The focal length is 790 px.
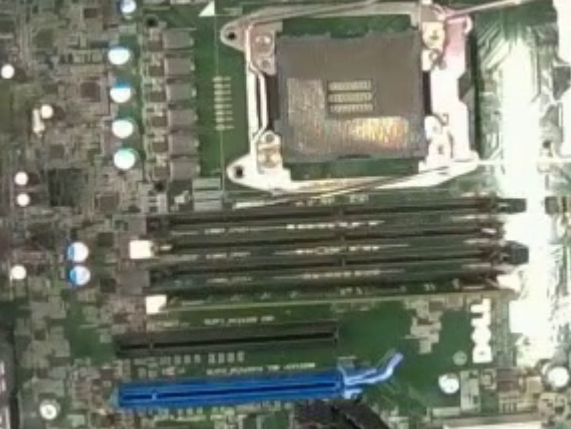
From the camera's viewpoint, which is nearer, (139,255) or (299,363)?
(139,255)

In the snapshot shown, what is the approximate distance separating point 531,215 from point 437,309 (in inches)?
2.18

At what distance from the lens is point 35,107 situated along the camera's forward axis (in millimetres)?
314

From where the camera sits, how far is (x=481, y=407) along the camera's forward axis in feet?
1.087

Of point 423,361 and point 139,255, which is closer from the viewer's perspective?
point 139,255

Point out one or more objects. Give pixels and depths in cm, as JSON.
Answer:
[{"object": "motherboard", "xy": [319, 215], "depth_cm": 32.1}, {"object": "CPU socket", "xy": [347, 105], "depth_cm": 31.9}]

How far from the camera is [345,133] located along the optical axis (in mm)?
320

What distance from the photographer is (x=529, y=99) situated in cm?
32.3

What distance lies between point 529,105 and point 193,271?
15.4 cm

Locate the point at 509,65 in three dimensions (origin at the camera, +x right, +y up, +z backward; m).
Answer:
(0.093, 0.062, -0.321)

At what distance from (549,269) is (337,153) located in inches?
4.01

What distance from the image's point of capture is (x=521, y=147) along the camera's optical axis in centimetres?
32.4

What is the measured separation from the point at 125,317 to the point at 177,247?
3.6 centimetres

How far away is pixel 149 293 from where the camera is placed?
317 mm

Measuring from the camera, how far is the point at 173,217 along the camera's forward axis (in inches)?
12.54

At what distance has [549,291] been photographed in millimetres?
330

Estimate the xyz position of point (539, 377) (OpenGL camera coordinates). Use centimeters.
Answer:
(10.7, -6.8, -33.1)
